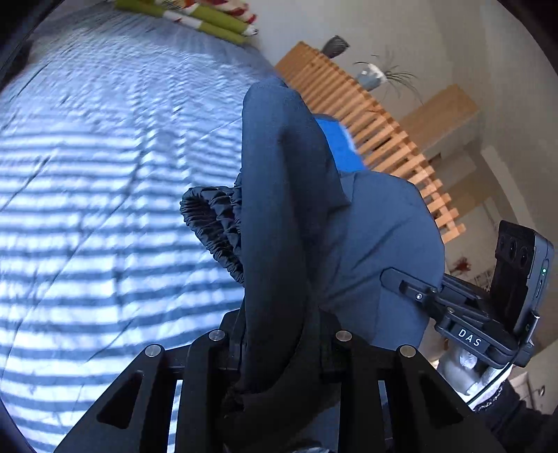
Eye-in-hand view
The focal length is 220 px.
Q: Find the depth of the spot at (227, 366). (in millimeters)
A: Depth: 63 millimetres.
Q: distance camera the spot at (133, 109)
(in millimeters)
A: I'd say 238 millimetres.
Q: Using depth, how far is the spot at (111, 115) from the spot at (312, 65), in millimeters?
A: That's roughly 1238 millimetres.
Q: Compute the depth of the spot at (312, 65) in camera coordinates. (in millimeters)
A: 994 millimetres from the camera.
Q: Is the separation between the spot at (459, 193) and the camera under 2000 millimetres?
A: No
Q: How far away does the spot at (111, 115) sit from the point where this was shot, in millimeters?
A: Roughly 206 millimetres.
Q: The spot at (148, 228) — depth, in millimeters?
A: Looks like 198 millimetres.
